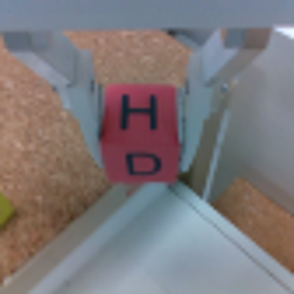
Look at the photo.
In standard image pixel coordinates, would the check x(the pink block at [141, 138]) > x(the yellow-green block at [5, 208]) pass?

yes

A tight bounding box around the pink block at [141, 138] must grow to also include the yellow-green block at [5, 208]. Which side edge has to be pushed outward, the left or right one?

left

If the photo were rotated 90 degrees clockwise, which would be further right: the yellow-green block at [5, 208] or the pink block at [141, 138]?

the pink block

